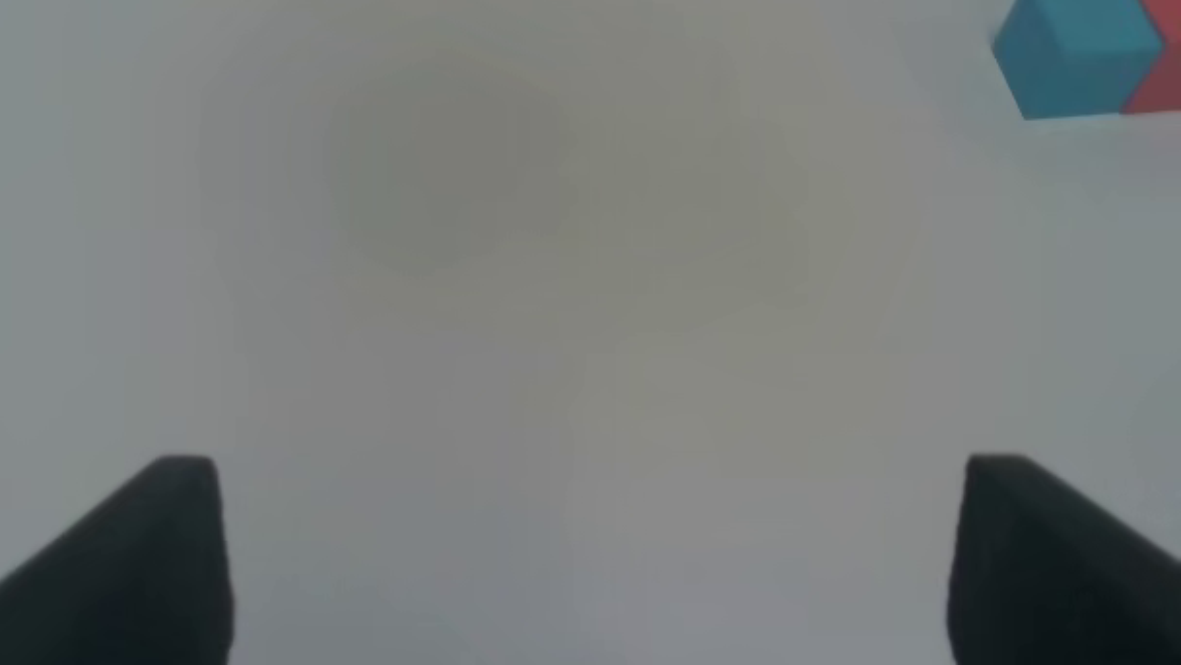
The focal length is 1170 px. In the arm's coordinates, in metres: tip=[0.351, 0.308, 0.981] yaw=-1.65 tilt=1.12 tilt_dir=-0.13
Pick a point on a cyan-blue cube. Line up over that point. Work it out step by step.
Cyan-blue cube: at (1082, 41)
Where the gripper would land: below the picture
Offset right in the picture ≈ 0.203 m
Offset up in the picture ≈ 0.271 m
Picture right, in the arm's axes = (cos(yaw), sin(yaw)) = (cos(-1.65), sin(-1.65)) = (-0.079, -0.997)
Picture up, in the arm's axes = (-sin(yaw), cos(yaw)) = (0.997, -0.079)
Move = offset right · picture right + offset up · picture up = 0.203 · (-0.079, -0.997) + 0.271 · (0.997, -0.079) = (0.254, -0.224) m
New position = tip + move = (0.351, 0.308) + (0.254, -0.224) = (0.605, 0.084) m
Length of the move = √(0.254² + (-0.224)²) = 0.339 m
Lined up before moving (within 0.02 m)? 0.339 ≥ 0.02, so no
